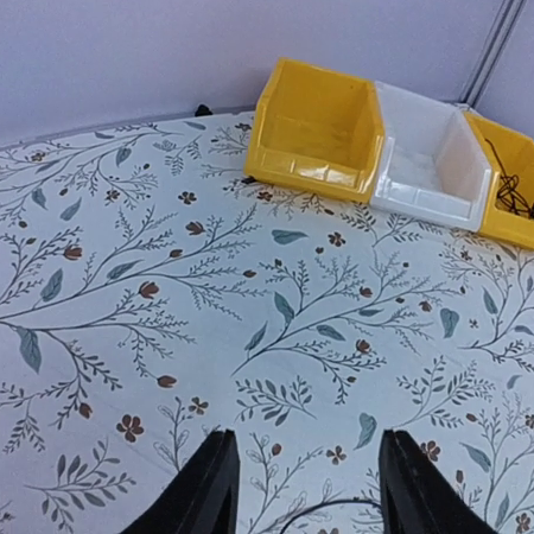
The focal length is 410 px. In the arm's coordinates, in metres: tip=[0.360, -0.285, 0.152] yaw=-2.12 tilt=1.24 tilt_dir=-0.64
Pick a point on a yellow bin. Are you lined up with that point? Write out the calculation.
Yellow bin: pixel (318, 125)
Spot straight below the gripper: (243, 511)
Gap right in the image ≈ 0.046 m
Gap up in the image ≈ 0.425 m
Image right, in the arm's axes = (cos(yaw), sin(yaw)) = (cos(-2.12), sin(-2.12)) = (-0.522, -0.853)
Image up, in the arm's axes = (-sin(yaw), cos(yaw)) = (0.853, -0.522)
Move = gap right * image right + gap up * image up = 0.046 * (-0.522, -0.853) + 0.425 * (0.853, -0.522) = (0.339, -0.261) m
Target = tip + move = (0.360, -0.285) + (0.339, -0.261) = (0.699, -0.546) m
Distance to move = sqrt(0.339^2 + (-0.261)^2) = 0.428 m
Lined up (within 0.02 m)? 0.428 >= 0.02, so no
